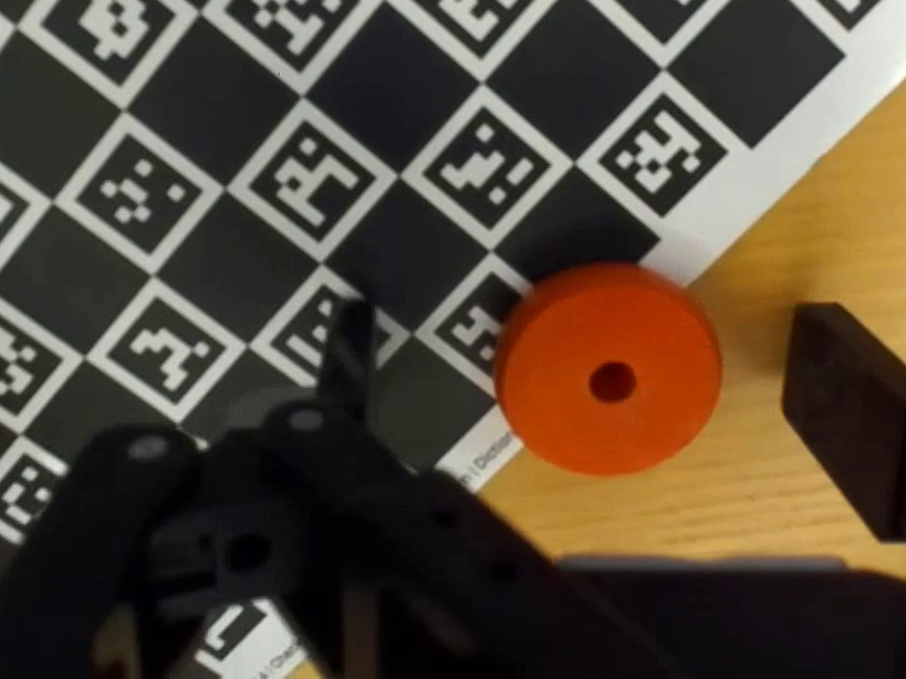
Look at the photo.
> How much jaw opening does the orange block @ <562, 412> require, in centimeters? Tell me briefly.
In reality, the orange block @ <562, 412> is 3.6 cm wide.
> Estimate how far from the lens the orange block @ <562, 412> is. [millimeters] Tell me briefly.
The camera sees the orange block @ <562, 412> at a depth of 156 mm.
